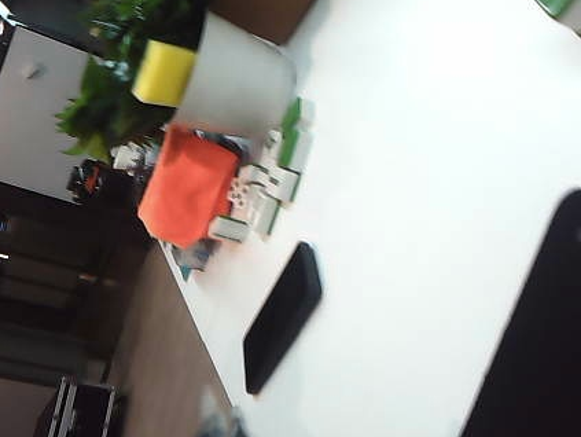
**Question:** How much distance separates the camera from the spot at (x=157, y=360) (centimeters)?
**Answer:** about 353.1 centimeters

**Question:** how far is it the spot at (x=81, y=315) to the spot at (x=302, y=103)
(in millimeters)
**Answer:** about 4483 millimeters

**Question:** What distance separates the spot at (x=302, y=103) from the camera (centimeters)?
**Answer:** about 70.7 centimeters

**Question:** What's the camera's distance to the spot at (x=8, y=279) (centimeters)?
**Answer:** about 460.3 centimeters

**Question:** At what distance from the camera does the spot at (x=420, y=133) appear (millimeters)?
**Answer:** about 485 millimeters

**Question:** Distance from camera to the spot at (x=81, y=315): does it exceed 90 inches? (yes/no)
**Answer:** yes

